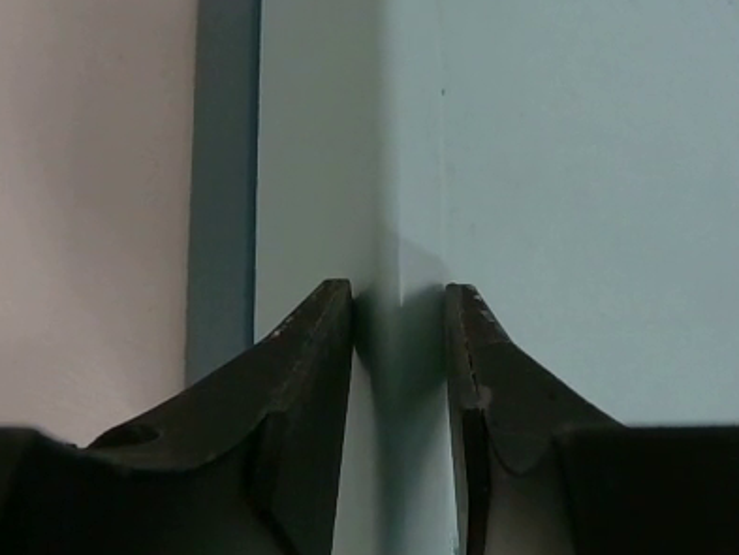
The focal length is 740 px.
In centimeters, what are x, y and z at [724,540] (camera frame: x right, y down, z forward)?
(1.5, 1.1, 3.1)

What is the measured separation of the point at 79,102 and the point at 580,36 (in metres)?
0.190

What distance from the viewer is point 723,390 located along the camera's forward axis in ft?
0.617

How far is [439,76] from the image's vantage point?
0.505 ft

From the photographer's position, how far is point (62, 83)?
0.909ft

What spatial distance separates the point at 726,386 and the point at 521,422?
0.135m

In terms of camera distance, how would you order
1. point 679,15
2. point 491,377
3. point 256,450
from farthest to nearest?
point 679,15
point 491,377
point 256,450

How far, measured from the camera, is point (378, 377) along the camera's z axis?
0.142 meters

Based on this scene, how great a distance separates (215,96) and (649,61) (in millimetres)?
149

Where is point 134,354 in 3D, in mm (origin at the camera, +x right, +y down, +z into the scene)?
(-85, 28, 281)

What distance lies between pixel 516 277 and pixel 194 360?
5.77 inches

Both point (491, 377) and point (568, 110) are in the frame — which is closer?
point (491, 377)

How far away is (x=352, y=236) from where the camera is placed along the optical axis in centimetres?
15.0

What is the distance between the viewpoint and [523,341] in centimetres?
16.2

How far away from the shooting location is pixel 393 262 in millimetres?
142

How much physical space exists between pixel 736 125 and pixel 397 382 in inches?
5.20

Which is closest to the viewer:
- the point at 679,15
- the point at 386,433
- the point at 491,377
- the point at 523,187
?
the point at 491,377

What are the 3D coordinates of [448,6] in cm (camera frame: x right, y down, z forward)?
(1.8, -6.1, 16.0)

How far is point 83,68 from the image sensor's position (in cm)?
28.1

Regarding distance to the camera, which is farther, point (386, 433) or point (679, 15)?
point (679, 15)

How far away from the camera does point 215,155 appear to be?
25.7cm

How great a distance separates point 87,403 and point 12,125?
10.2 cm

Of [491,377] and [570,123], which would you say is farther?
[570,123]
